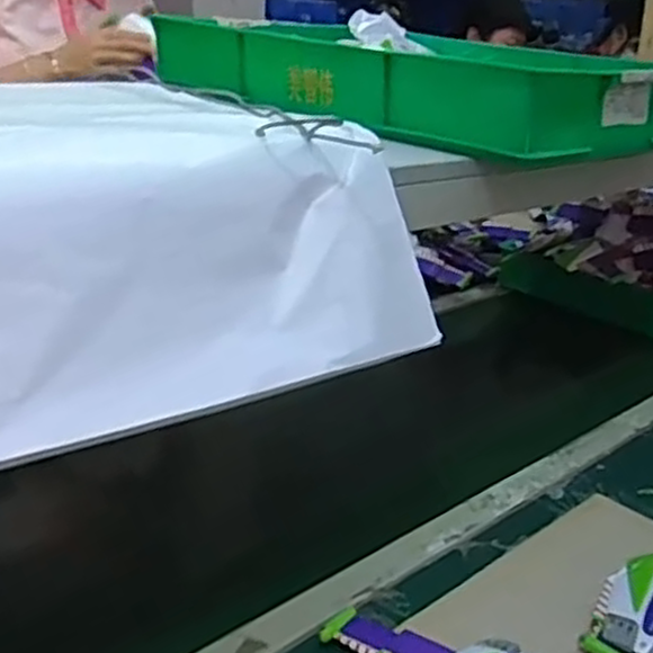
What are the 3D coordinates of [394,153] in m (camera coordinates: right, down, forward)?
(0.066, -0.163, 0.784)

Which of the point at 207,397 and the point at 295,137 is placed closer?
the point at 207,397

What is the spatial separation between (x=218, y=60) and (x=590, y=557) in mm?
652

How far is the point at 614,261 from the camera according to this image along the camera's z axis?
4.517 feet

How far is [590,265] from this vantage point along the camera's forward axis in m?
1.356

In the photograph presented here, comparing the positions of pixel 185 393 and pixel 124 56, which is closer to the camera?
pixel 185 393

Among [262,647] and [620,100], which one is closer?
[262,647]

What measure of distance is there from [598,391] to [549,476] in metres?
0.604

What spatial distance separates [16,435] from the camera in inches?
18.17

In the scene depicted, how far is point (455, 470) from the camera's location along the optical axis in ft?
5.629

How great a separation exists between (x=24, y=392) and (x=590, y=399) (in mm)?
1222

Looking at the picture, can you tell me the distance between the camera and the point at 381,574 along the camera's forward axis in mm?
760

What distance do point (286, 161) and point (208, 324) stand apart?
0.427 feet

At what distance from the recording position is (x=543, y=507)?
882mm

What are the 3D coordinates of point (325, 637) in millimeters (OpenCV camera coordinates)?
(2, 244, 668)

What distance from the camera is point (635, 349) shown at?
1.378 meters

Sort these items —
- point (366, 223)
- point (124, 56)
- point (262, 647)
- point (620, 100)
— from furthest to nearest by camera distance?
point (124, 56)
point (620, 100)
point (262, 647)
point (366, 223)

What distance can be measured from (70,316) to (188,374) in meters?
0.076

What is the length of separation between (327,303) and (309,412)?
1269 millimetres

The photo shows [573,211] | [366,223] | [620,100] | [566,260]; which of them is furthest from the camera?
[573,211]

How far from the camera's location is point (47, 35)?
135.2 cm

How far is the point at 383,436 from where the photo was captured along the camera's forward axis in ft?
5.803

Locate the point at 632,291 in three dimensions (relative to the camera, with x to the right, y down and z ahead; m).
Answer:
(0.506, -0.059, 1.334)
